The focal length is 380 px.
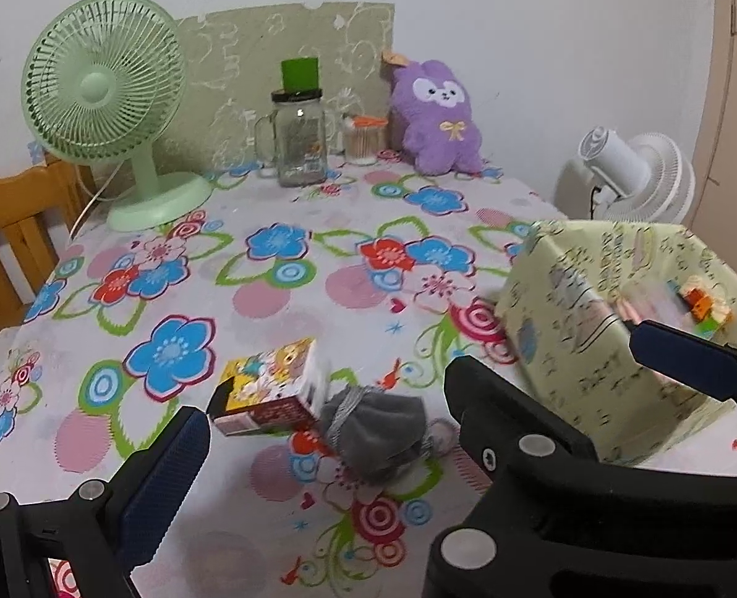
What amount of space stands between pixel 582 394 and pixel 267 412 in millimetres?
181

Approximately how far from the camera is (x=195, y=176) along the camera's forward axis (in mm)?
533

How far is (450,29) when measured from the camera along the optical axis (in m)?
0.559

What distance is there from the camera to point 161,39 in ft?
0.991

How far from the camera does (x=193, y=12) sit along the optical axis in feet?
1.410

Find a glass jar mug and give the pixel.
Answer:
(300, 136)

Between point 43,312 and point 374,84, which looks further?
point 374,84

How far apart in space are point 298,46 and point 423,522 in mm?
656

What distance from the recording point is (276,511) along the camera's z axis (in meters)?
0.188

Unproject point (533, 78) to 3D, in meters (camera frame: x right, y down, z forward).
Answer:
(0.350, -0.465, 0.652)

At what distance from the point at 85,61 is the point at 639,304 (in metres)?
0.589

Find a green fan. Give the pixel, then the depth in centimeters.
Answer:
(103, 99), 30.0 centimeters

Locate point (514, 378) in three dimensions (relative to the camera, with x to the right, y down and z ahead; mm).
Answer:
(108, 59, 263)

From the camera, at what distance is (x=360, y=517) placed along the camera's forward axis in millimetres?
187

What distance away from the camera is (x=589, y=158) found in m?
0.656

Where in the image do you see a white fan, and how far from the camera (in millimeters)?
[634,175], 633 millimeters

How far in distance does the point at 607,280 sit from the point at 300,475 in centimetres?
27.6

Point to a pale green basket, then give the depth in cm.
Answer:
[572, 340], 19.6 cm

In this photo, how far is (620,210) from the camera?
691mm

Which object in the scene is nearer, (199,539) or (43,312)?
(199,539)

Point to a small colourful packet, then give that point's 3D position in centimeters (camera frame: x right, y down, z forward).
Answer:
[269,384], at (-5.7, 4.9, 21.0)

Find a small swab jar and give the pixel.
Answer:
(362, 139)

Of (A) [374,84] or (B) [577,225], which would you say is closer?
(B) [577,225]
